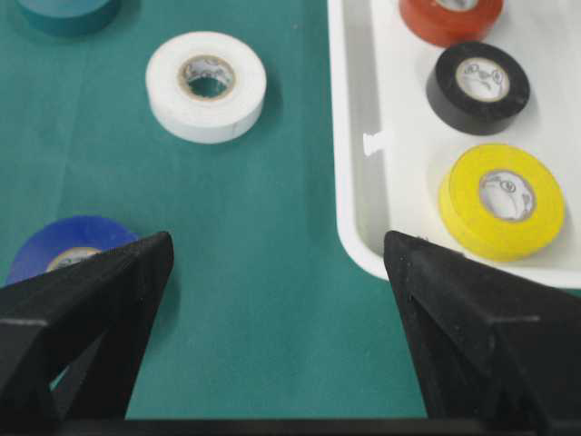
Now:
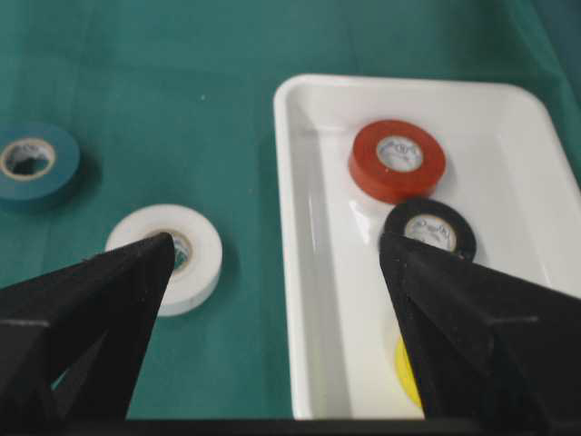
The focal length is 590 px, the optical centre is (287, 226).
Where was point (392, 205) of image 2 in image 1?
[443, 47]
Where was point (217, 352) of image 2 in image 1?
[259, 180]
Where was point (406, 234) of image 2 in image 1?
[458, 74]
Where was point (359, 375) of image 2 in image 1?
[402, 209]
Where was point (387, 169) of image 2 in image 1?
[439, 6]
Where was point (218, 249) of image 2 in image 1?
[262, 76]
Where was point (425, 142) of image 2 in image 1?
out of view
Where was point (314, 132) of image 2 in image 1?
out of view
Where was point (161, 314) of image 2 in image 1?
[203, 140]
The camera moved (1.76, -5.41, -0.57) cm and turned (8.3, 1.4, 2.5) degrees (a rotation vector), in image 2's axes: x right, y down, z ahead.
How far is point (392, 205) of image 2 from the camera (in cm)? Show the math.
Same point in image 1: (443, 47)
Lens distortion: small
Without the rotation = (443, 47) rotated by (-8.3, -1.4, -2.5) degrees = (417, 132)
Shift in y = 132 - 205 = -73 px
Pixels from centre = 132 - 226 = -94 px
Depth = (focal length * move down - pixels from centre * move ahead) / shift = (590 * (-5.41) - (-94) * (-0.57)) / (-73) = (-3191.9 - 53.58) / (-73) = -3245.48 / (-73) = 44.5 cm
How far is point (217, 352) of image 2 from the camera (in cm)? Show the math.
Same point in image 1: (259, 180)
Lens distortion: small
Without the rotation = (259, 180) rotated by (-8.3, -1.4, -2.5) degrees = (244, 267)
Shift in y = 267 - 352 = -85 px
Pixels from centre = 267 - 226 = 41 px
Depth = (focal length * move down - pixels from centre * move ahead) / shift = (590 * (-5.41) - 41 * (-0.57)) / (-85) = (-3191.9 - (-23.37)) / (-85) = -3168.53 / (-85) = 37.3 cm
